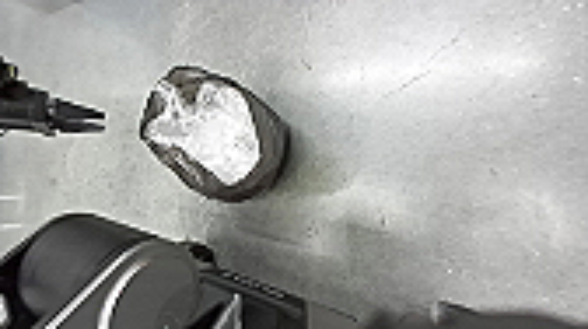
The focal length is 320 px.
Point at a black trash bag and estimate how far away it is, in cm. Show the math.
Position in the image: (215, 134)
Edge pixels: (185, 179), (243, 91)
Apparent span = √((243 - 185)² + (179 - 91)²) = 105 px
Actual span ≈ 20.9 cm
Distance from the camera = focal length × actual span / apparent span = 320 × 20.9 / 105 = 63.7 cm
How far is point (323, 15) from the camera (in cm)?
77.5
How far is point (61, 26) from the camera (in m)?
1.528
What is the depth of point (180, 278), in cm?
35.2
